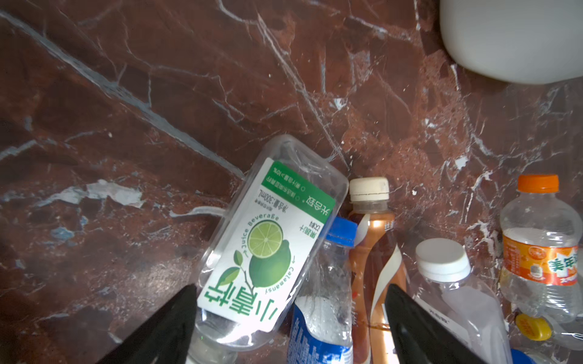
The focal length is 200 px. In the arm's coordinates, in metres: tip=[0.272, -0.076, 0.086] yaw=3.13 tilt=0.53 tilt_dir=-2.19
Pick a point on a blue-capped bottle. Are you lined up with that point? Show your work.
Blue-capped bottle: at (325, 299)
Going straight down, the gripper lands at: (269, 264)
Error right in the image ≈ 0.039 m
Error up in the image ≈ -0.028 m
Image right, in the arm's axes = (cos(yaw), sin(yaw)) = (cos(3.13), sin(3.13)) = (-1.000, 0.012)
Image up, in the arm's axes = (-sin(yaw), cos(yaw)) = (-0.012, -1.000)
Move = error right × image right + error up × image up = 0.039 × (-1.000, 0.012) + (-0.028) × (-0.012, -1.000) = (-0.039, 0.028) m
Target = tip + move = (0.272, -0.076) + (-0.039, 0.028) = (0.233, -0.048) m
Distance to move = √((-0.039)² + 0.028²) = 0.048 m
Lined up (within 0.02 m)? 0.048 ≥ 0.02, so no
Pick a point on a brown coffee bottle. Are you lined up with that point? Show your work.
Brown coffee bottle: at (375, 252)
Going straight down, the gripper lands at: (269, 264)
Error right in the image ≈ 0.086 m
Error up in the image ≈ -0.004 m
Image right, in the arm's axes = (cos(yaw), sin(yaw)) = (cos(3.13), sin(3.13)) = (-1.000, 0.012)
Image up, in the arm's axes = (-sin(yaw), cos(yaw)) = (-0.012, -1.000)
Move = error right × image right + error up × image up = 0.086 × (-1.000, 0.012) + (-0.004) × (-0.012, -1.000) = (-0.086, 0.005) m
Target = tip + move = (0.272, -0.076) + (-0.086, 0.005) = (0.186, -0.071) m
Distance to move = √((-0.086)² + 0.005²) = 0.086 m
Lined up (within 0.02 m)? 0.086 ≥ 0.02, so no
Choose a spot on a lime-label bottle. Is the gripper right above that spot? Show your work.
Lime-label bottle: at (268, 240)
Going straight down, the gripper lands at: (269, 264)
Error right in the image ≈ 0.000 m
Error up in the image ≈ 0.014 m
Image right, in the arm's axes = (cos(yaw), sin(yaw)) = (cos(3.13), sin(3.13)) = (-1.000, 0.012)
Image up, in the arm's axes = (-sin(yaw), cos(yaw)) = (-0.012, -1.000)
Move = error right × image right + error up × image up = 0.000 × (-1.000, 0.012) + 0.014 × (-0.012, -1.000) = (0.000, -0.014) m
Target = tip + move = (0.272, -0.076) + (0.000, -0.014) = (0.272, -0.090) m
Distance to move = √(0.000² + (-0.014)²) = 0.014 m
Lined up (within 0.02 m)? 0.014 < 0.02, so yes
